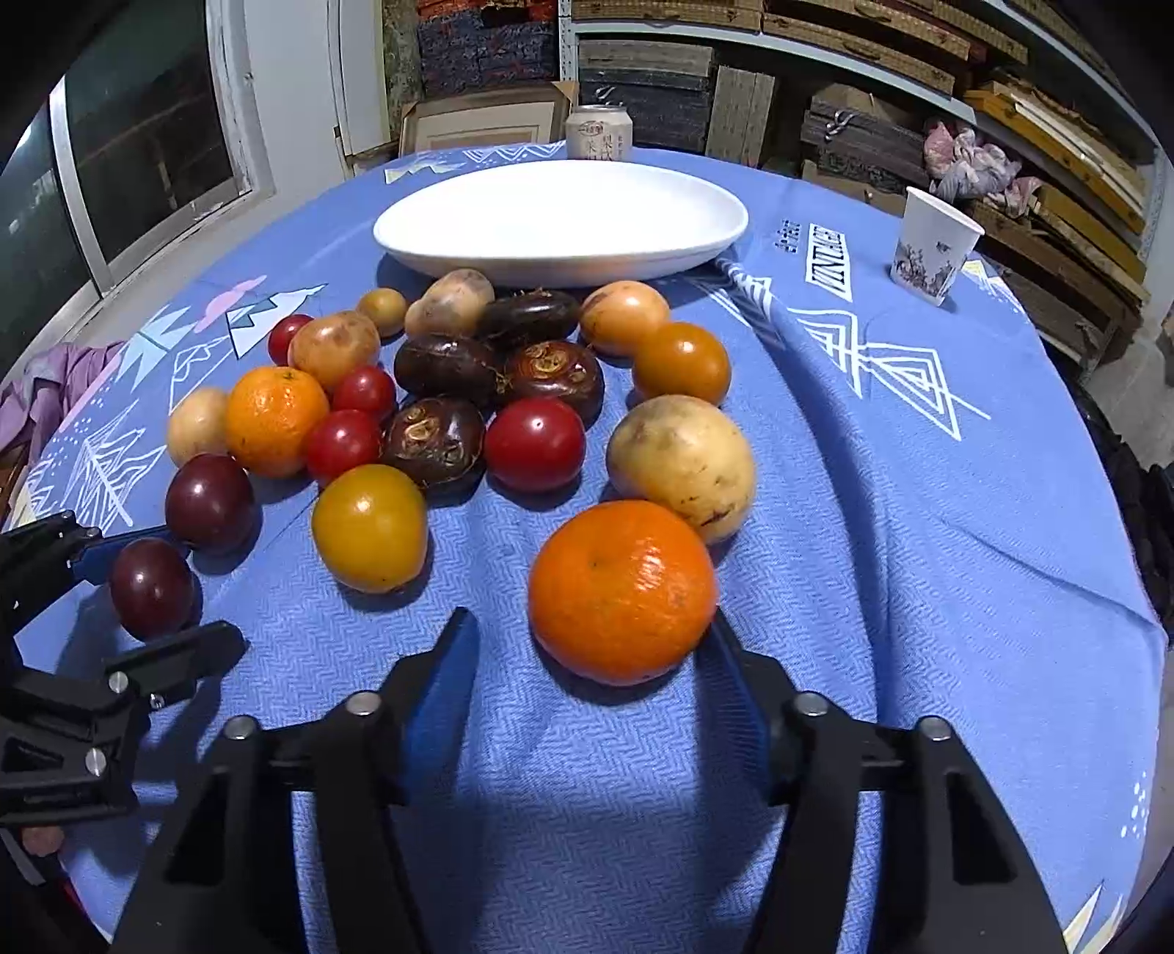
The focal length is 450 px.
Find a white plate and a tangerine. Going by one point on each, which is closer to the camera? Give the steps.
White plate: pixel (564, 223), depth ≈ 28.5 cm
Tangerine: pixel (621, 584), depth ≈ 9.5 cm
Depths: 9.5 < 28.5
Answer: tangerine
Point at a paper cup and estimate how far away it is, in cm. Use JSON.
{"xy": [935, 243], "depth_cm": 21.7}
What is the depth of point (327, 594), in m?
0.129
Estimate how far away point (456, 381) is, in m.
0.150
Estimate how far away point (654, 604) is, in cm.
9.3
